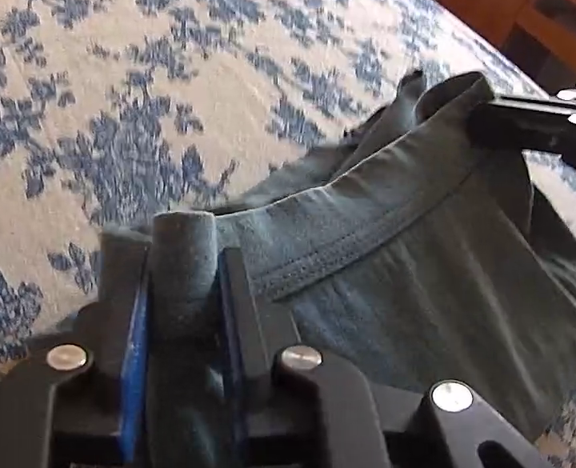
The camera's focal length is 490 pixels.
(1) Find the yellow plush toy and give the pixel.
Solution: Not visible
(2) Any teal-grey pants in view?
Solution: Yes
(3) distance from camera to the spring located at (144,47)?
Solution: No spring in view
